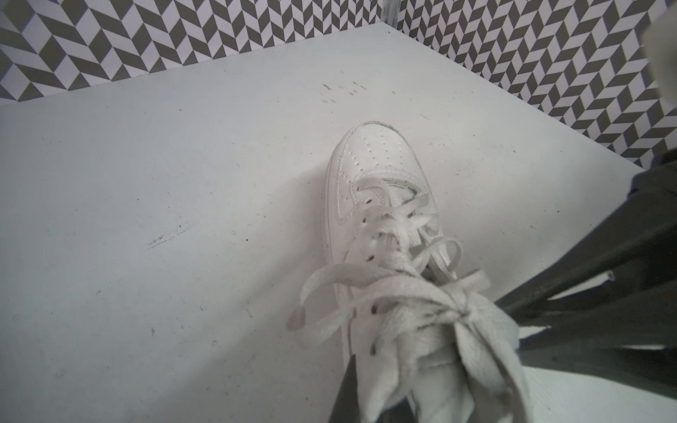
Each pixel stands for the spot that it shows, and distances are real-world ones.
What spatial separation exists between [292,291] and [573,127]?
23.71 inches

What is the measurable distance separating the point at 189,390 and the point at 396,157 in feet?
0.697

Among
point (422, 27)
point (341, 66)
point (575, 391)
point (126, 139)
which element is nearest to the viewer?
point (575, 391)

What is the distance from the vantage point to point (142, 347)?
0.170 meters

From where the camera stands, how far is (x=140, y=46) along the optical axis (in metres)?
0.357

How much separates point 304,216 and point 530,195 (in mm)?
293

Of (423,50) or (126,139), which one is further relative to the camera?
(423,50)

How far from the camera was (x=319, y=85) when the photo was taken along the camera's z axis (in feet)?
1.292

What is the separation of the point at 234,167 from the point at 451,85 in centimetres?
41.9

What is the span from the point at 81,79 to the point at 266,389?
46.9cm

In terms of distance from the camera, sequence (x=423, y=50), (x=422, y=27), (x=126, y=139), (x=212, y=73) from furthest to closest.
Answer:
(x=422, y=27)
(x=423, y=50)
(x=212, y=73)
(x=126, y=139)

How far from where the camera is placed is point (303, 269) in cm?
21.7

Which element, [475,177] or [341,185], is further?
[475,177]

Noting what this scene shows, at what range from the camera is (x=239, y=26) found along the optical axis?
1.396 ft

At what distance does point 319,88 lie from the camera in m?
0.388

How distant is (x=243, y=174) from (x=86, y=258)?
0.145m

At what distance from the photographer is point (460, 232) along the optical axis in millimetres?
265

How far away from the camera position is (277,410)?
0.526 feet

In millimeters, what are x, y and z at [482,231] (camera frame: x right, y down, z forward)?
(146, 9, 269)

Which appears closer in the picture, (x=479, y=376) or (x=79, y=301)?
(x=479, y=376)

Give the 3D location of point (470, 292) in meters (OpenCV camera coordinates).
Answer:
(0.041, 0.023, 0.083)

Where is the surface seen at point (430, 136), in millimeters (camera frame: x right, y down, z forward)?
(114, -120, 354)

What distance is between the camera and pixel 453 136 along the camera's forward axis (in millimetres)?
362
